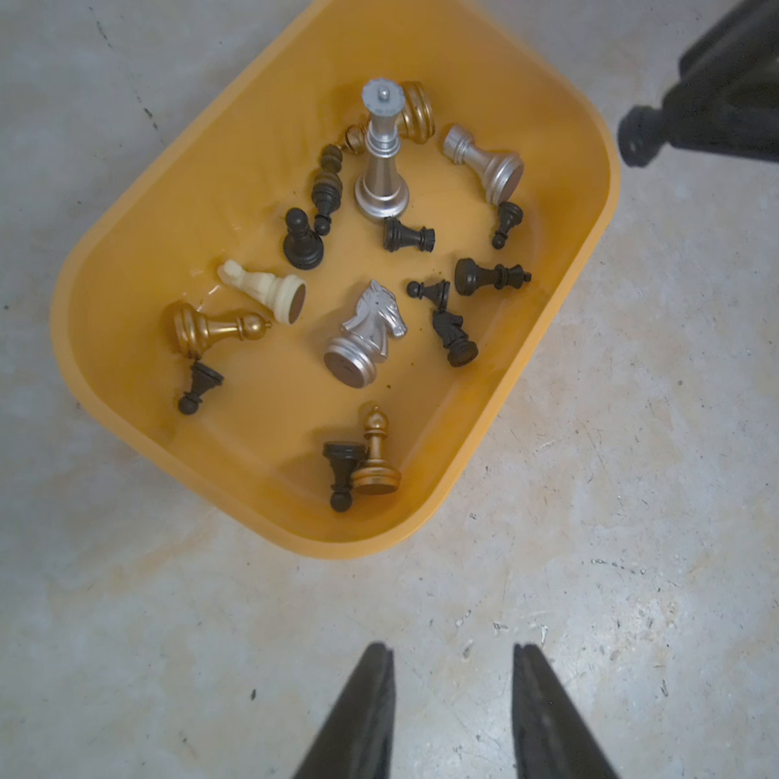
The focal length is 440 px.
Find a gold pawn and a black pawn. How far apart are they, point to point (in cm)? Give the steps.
Gold pawn: at (376, 480), depth ~ 20.7 cm
Black pawn: at (207, 377), depth ~ 21.0 cm
Gap in the image plane ~ 9.4 cm
Depth gap = 21.0 - 20.7 = 0.3 cm
Distance = sqrt(gap in the image plane**2 + depth gap**2) = sqrt(9.4**2 + 0.3**2) = 9.4 cm
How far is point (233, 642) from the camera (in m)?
0.20
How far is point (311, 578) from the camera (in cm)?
21.7
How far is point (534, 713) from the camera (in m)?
0.07
